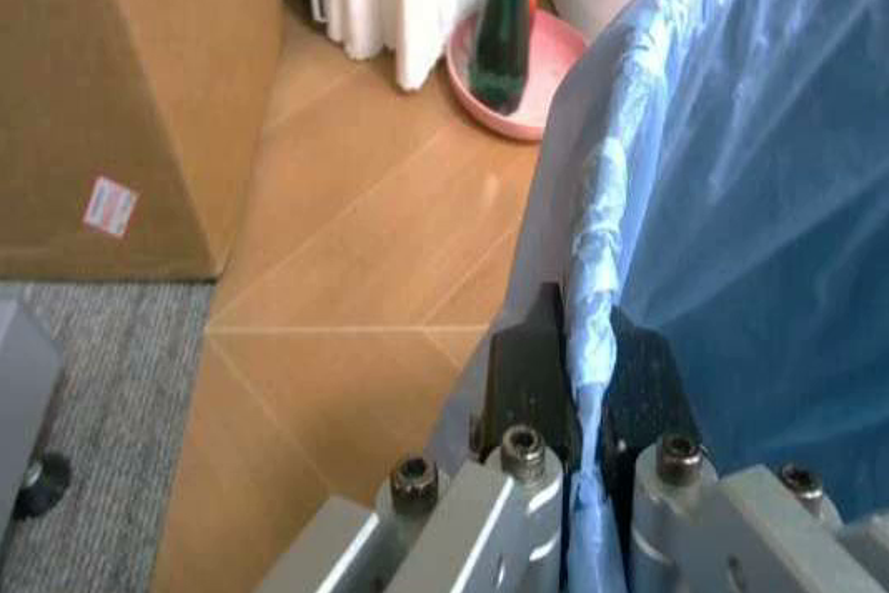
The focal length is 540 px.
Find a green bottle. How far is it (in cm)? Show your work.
Position in the image: (501, 39)
Opposite edges: (481, 11), (531, 15)
Apparent span = √((531 − 481)² + (15 − 11)²) = 50 px
Actual span ≈ 6.0 cm
Depth = focal length × actual span / apparent span = 540 × 6.0 / 50 = 64.8 cm
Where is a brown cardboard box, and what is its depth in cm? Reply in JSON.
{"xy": [139, 20], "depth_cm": 37.4}
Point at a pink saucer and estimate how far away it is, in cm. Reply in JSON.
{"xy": [556, 45], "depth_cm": 78.7}
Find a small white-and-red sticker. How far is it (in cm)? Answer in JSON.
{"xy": [109, 209], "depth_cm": 45.5}
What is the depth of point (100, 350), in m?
0.475
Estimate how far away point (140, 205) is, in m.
0.457
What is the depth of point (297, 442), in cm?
47.1
